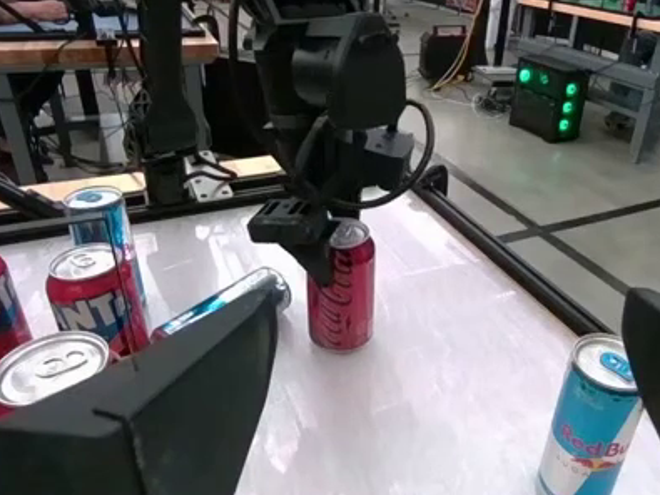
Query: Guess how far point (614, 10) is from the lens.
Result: 3201 mm.
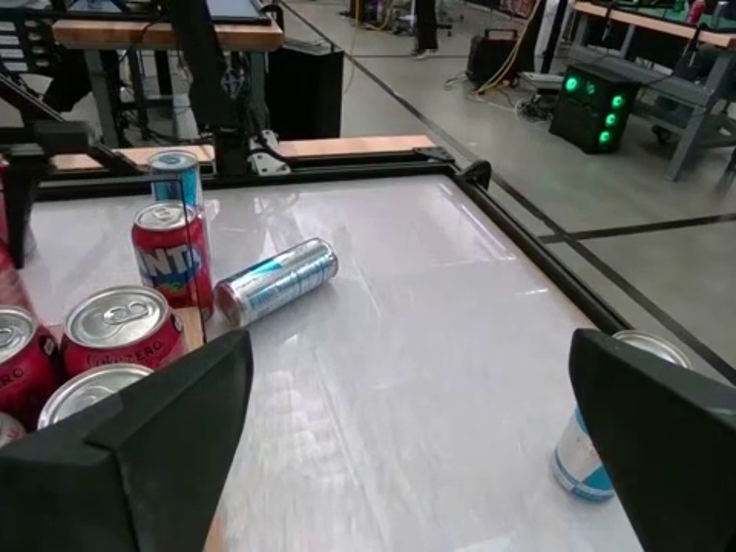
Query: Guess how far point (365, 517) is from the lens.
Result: 367 mm.
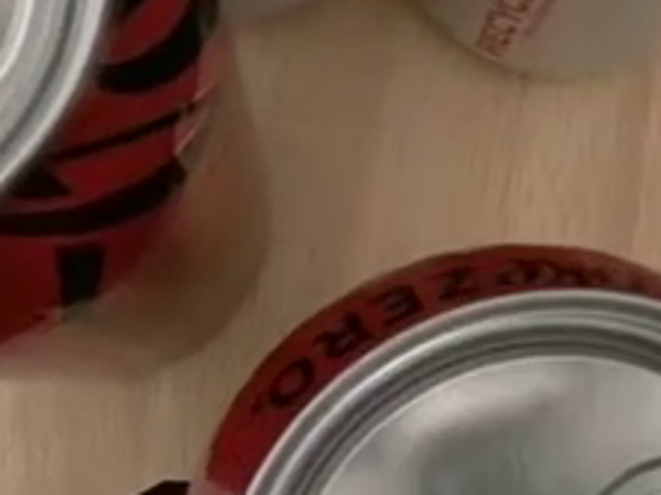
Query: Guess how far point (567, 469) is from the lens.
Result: 72 mm.
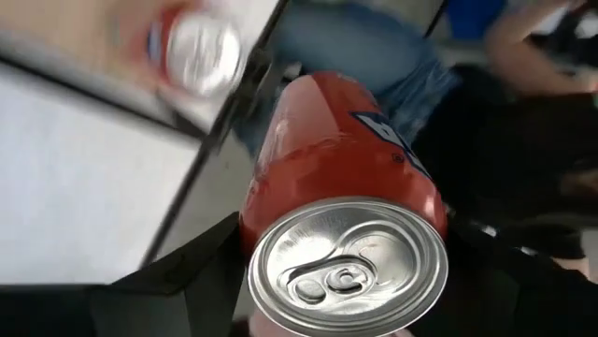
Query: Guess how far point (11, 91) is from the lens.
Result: 263 mm.
